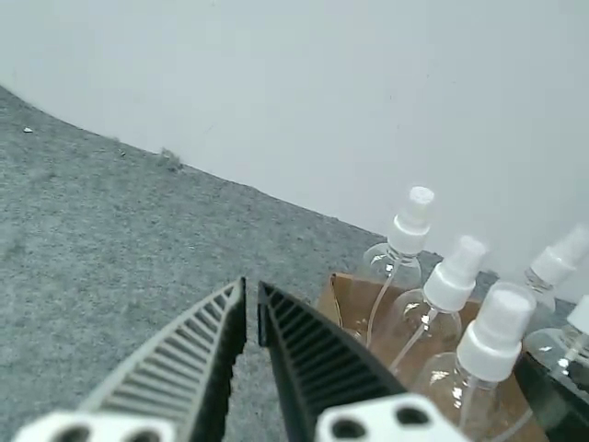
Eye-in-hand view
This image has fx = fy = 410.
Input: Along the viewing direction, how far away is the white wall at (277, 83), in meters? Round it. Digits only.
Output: 0.47
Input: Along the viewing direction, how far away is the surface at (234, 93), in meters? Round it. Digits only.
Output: 0.49
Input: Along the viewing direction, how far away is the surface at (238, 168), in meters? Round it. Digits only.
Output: 0.54
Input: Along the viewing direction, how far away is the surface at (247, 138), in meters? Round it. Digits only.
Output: 0.51
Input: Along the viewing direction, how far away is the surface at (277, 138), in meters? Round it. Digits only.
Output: 0.51
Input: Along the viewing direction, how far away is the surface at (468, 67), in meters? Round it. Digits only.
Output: 0.42
